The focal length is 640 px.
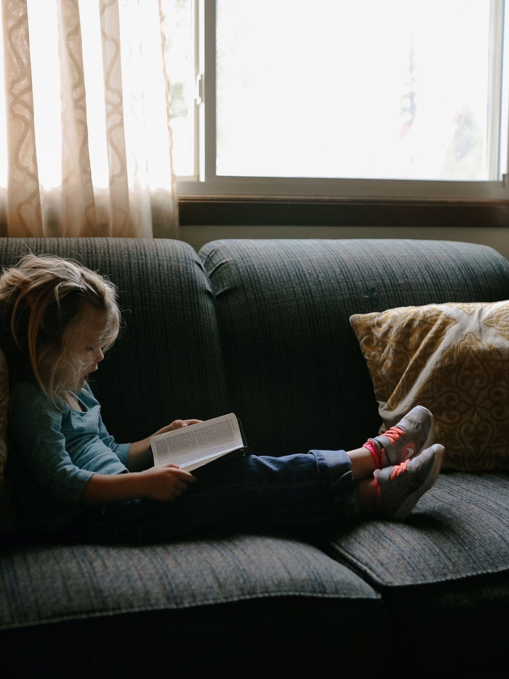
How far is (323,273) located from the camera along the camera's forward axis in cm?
173

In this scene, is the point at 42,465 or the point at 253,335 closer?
the point at 42,465

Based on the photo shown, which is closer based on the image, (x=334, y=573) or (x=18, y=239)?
(x=334, y=573)

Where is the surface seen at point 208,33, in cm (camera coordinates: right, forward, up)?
(-15, 208, 100)

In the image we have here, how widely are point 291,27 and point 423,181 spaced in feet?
2.35

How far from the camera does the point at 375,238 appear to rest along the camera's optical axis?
2.25 metres

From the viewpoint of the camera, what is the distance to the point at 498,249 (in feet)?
7.69

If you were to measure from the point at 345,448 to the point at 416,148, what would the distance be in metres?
1.31

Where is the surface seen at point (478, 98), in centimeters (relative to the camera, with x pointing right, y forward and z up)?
(85, 242, 91)

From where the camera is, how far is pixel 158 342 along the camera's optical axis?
5.05 feet

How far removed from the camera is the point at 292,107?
7.40ft

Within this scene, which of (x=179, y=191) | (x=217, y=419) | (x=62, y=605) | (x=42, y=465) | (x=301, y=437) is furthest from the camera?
(x=179, y=191)

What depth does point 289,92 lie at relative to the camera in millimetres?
2246

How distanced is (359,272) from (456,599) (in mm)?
935

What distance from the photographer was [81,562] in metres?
0.99

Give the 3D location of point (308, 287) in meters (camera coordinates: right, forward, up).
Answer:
(0.14, 1.69, 0.14)

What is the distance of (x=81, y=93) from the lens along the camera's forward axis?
68.7 inches

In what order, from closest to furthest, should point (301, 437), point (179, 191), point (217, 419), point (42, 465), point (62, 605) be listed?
point (62, 605), point (42, 465), point (217, 419), point (301, 437), point (179, 191)

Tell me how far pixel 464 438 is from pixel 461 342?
0.74 ft

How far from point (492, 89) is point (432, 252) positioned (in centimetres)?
94

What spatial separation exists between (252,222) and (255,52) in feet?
1.99

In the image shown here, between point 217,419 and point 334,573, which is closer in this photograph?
point 334,573

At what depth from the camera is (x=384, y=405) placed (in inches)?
61.3
